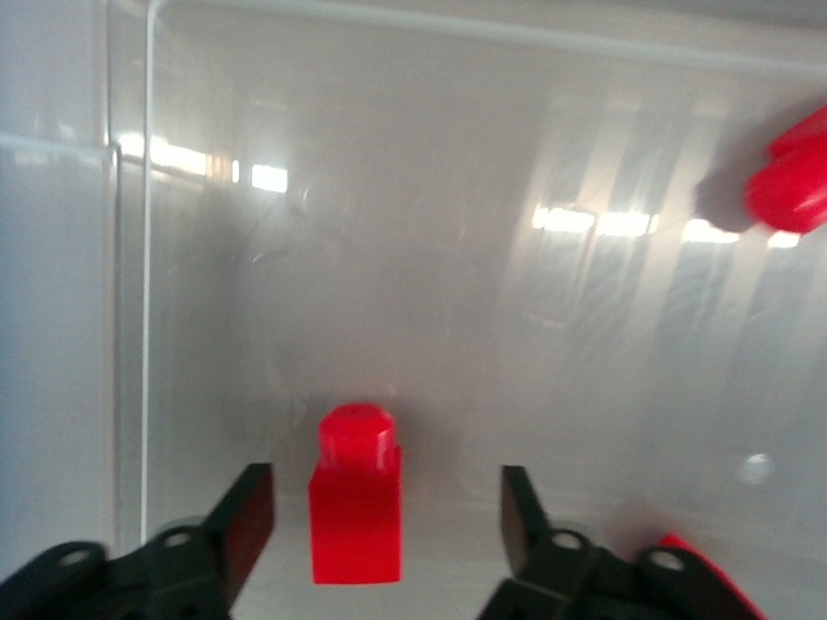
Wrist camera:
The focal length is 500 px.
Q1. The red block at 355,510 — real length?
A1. ~6.0 cm

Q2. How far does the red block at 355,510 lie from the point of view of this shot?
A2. ~16.3 cm

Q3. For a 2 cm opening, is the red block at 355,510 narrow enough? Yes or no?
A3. no

